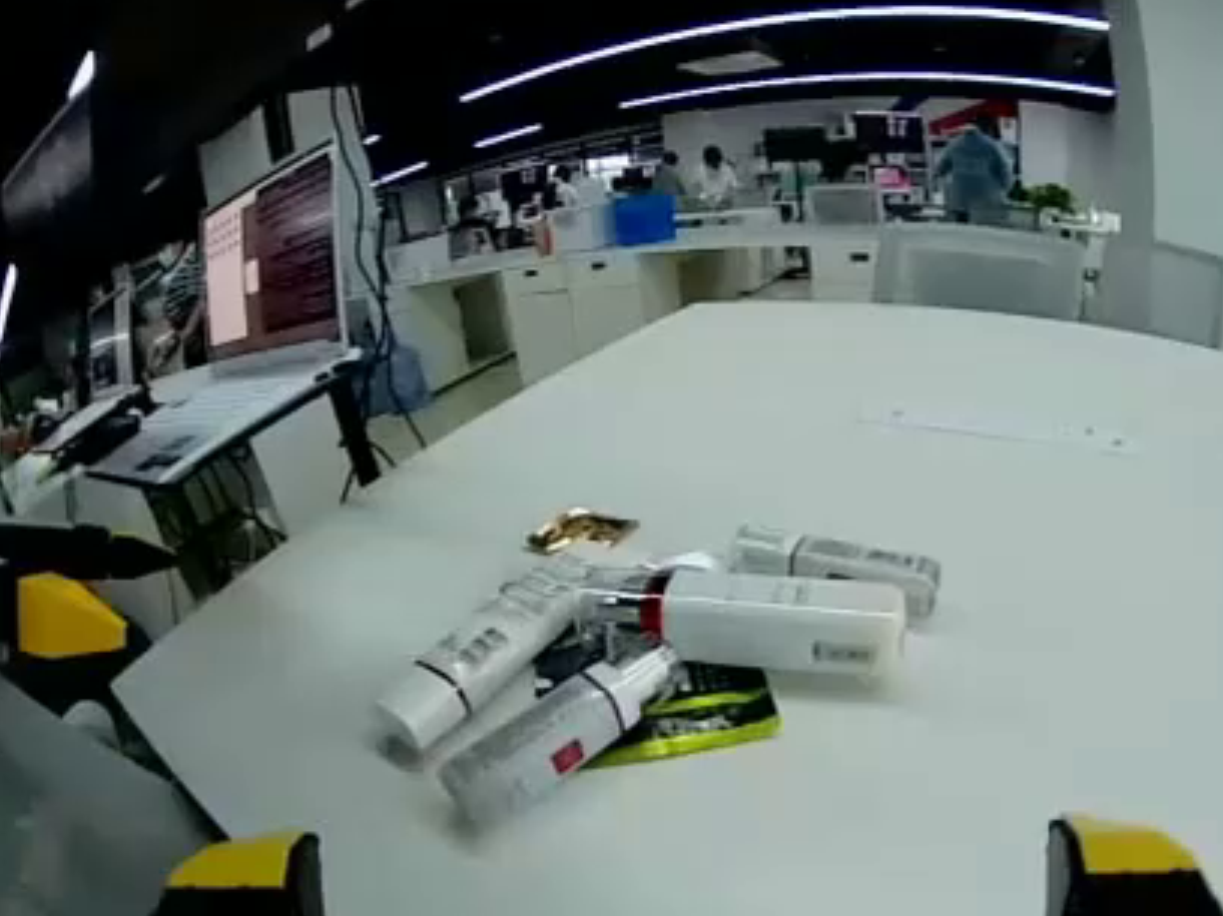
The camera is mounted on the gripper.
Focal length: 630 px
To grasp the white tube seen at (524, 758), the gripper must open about three centimetres.
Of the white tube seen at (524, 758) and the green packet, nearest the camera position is the white tube.
